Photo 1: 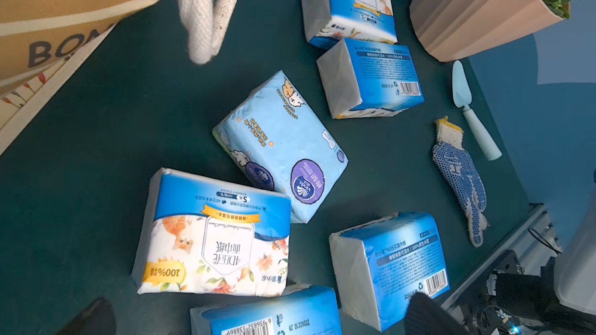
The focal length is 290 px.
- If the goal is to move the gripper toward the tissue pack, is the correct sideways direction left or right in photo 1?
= right
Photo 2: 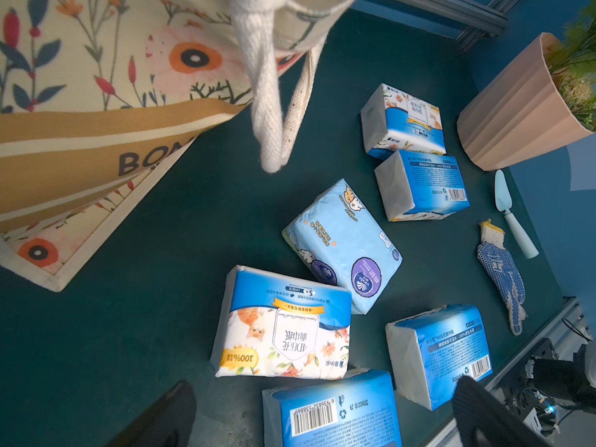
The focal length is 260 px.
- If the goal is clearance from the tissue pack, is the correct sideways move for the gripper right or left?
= left
